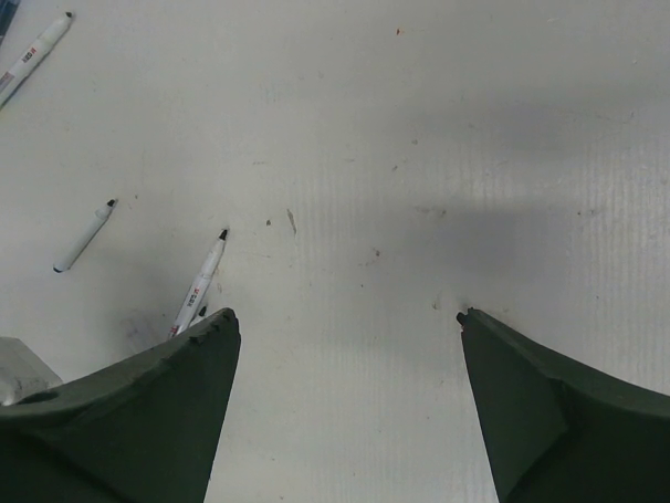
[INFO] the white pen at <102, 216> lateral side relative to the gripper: Left.
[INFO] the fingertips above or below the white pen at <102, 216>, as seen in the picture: Below.
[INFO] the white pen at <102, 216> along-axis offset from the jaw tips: 14 centimetres.
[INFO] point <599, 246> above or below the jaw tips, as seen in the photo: Above.
